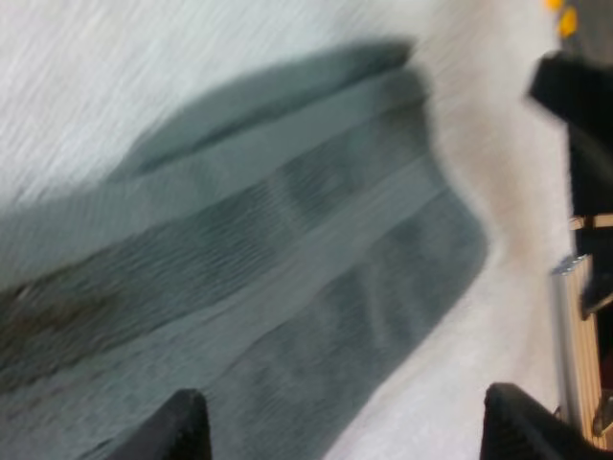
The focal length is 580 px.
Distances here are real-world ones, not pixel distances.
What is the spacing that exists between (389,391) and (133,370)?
0.166 metres

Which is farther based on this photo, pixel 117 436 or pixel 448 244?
pixel 448 244

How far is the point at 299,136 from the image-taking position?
25.8 cm

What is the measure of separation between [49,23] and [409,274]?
22.6cm

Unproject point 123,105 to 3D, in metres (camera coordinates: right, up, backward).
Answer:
(-0.062, 0.043, -0.188)

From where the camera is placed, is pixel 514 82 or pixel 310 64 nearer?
pixel 310 64

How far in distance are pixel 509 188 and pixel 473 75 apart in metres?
0.101

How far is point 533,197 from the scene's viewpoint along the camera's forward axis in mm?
509

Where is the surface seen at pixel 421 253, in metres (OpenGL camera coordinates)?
(0.061, -0.008, -0.347)

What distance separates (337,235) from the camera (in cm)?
28.0

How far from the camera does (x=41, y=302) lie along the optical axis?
0.165 metres

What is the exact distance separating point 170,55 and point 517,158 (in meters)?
0.348

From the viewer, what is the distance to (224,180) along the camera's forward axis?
223 mm

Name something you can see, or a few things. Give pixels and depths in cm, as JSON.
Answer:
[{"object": "towel", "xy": [288, 260], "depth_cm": 25.2}]

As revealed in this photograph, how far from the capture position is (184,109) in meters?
0.207

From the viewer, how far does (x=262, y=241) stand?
0.239m

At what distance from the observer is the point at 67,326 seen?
0.171 metres
